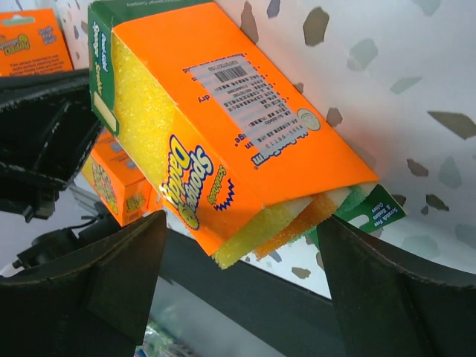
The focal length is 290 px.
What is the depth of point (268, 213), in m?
0.11
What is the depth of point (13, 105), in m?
0.16
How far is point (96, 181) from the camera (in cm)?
34.2
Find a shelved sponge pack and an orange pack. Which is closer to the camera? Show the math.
Shelved sponge pack: at (239, 154), depth ≈ 11.2 cm
Orange pack: at (32, 42), depth ≈ 29.6 cm
Comparison: 11.2 < 29.6
Closer to the camera: shelved sponge pack
